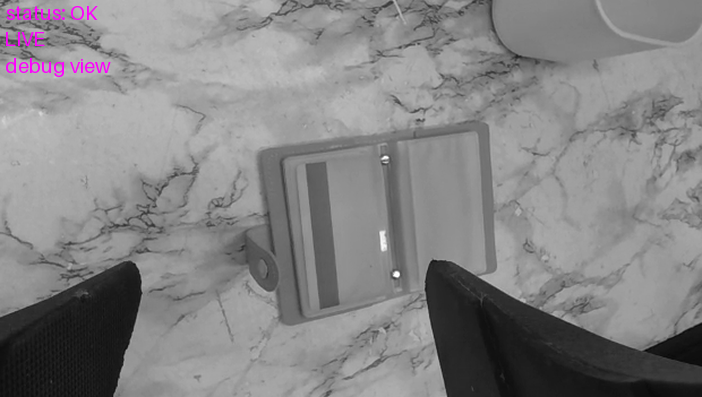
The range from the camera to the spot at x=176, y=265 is 10.1 in.
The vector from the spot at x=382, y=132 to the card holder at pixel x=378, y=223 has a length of 2.2 in.
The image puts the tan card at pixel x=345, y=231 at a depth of 11.4 in.
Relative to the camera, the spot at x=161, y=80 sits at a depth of 9.7 in.
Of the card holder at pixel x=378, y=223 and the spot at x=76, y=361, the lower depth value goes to the spot at x=76, y=361.
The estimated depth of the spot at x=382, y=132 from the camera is 12.2 in.
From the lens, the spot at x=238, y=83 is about 10.4 in away.
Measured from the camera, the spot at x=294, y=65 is 11.0 in away.
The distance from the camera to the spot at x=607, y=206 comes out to 16.1 in.
